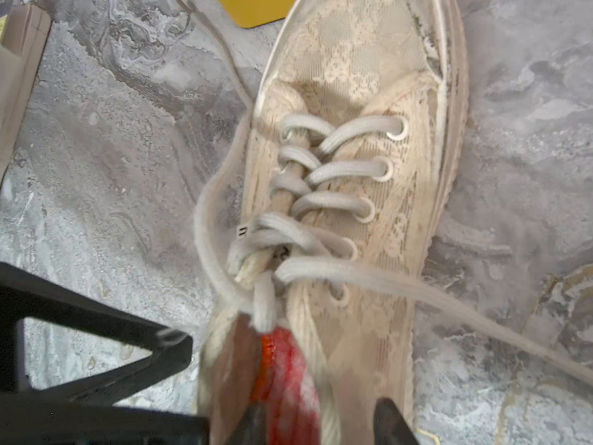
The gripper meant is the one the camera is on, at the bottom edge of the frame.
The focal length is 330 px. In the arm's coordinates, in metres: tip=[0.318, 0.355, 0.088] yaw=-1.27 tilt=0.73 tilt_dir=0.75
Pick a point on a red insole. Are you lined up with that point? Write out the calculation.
Red insole: at (285, 401)
Spot straight below the gripper: (325, 420)
Gap right in the picture ≈ -0.013 m
Gap up in the picture ≈ 0.003 m
Picture right, in the arm's axes = (cos(yaw), sin(yaw)) = (cos(-1.27), sin(-1.27)) = (0.296, -0.955)
Picture up, in the arm's axes = (-sin(yaw), cos(yaw)) = (0.955, 0.296)
Move = gap right · picture right + gap up · picture up = -0.013 · (0.296, -0.955) + 0.003 · (0.955, 0.296) = (-0.001, 0.013) m
Target = tip + move = (0.318, 0.355) + (-0.001, 0.013) = (0.317, 0.368) m
Distance to move = √((-0.001)² + 0.013²) = 0.013 m
Lined up (within 0.02 m)? 0.013 < 0.02, so yes
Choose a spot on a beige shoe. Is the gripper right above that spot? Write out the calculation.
Beige shoe: at (356, 169)
Spot straight below the gripper: (325, 420)
Gap right in the picture ≈ 0.004 m
Gap up in the picture ≈ 0.077 m
Picture right, in the arm's axes = (cos(yaw), sin(yaw)) = (cos(-1.27), sin(-1.27)) = (0.296, -0.955)
Picture up, in the arm's axes = (-sin(yaw), cos(yaw)) = (0.955, 0.296)
Move = gap right · picture right + gap up · picture up = 0.004 · (0.296, -0.955) + 0.077 · (0.955, 0.296) = (0.075, 0.019) m
Target = tip + move = (0.318, 0.355) + (0.075, 0.019) = (0.393, 0.374) m
Distance to move = √(0.075² + 0.019²) = 0.077 m
Lined up (within 0.02 m)? 0.077 ≥ 0.02, so no
